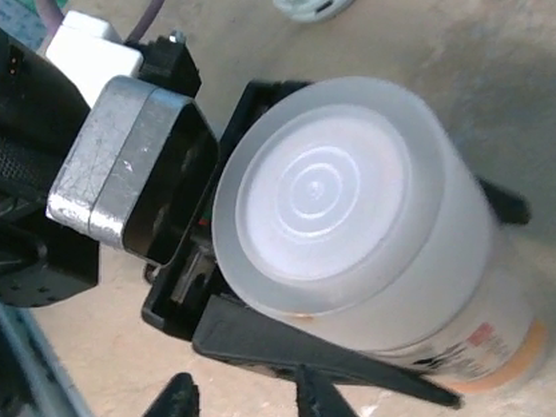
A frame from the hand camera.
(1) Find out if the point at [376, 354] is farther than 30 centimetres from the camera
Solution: No.
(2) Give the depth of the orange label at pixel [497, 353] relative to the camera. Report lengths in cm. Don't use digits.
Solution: Seventeen centimetres.
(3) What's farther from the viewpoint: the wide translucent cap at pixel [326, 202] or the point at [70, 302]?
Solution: The point at [70, 302].
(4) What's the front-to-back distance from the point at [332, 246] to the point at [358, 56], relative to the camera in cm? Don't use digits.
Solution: Twenty-two centimetres.
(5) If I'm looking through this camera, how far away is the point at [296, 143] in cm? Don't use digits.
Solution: Twelve centimetres.
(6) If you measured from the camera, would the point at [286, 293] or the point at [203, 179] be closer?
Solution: The point at [286, 293].
